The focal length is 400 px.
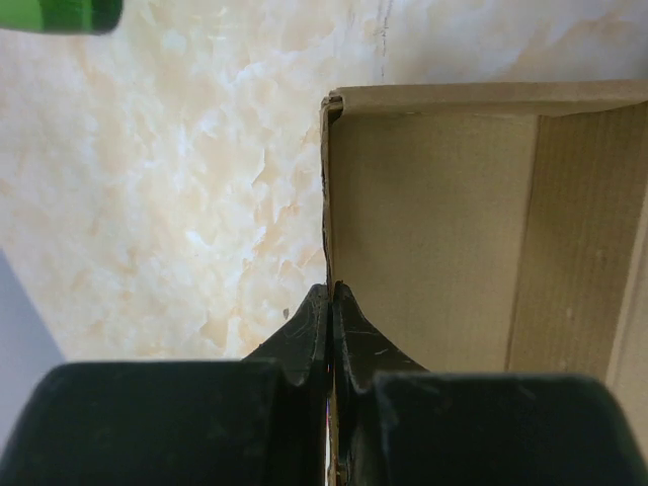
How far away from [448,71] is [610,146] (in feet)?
0.244

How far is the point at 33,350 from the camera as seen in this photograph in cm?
53.7

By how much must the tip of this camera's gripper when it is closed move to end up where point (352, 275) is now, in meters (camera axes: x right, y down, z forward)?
(0.009, -0.005, 0.020)

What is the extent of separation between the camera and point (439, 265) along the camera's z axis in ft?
0.558

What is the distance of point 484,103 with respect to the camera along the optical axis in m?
0.113

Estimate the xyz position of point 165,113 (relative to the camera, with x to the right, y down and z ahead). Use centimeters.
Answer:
(-11.6, -9.2, 27.9)

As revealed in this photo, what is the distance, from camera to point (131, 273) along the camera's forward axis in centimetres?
36.7

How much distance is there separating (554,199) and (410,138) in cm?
6.1

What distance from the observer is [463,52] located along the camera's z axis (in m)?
0.167

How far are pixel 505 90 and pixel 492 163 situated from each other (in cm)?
5.1

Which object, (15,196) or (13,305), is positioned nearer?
(15,196)

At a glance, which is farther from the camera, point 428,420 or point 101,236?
point 101,236

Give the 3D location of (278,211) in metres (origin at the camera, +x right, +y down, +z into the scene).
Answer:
(-0.031, -0.020, 0.248)

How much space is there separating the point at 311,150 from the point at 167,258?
17.5cm

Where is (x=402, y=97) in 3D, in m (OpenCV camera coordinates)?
(0.020, -0.039, 0.107)

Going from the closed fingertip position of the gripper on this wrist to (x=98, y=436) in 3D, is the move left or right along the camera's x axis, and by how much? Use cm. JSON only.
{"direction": "left", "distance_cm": 1.9}

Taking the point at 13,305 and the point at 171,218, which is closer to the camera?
the point at 171,218

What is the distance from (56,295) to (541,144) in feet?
1.761

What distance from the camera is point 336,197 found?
0.523 feet

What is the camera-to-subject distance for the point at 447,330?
18.1cm

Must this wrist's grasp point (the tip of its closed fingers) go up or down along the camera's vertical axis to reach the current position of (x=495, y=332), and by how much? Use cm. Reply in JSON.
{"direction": "down", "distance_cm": 2.2}

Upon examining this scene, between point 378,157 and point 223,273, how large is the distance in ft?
0.590

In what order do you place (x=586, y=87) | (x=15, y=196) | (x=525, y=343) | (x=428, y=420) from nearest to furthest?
(x=428, y=420), (x=586, y=87), (x=525, y=343), (x=15, y=196)

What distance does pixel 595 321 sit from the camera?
144 millimetres

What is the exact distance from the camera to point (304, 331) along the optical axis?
3.86 inches

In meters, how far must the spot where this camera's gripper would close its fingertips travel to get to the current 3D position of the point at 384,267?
0.031

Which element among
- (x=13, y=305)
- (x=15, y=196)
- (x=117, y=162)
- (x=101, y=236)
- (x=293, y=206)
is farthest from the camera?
(x=13, y=305)
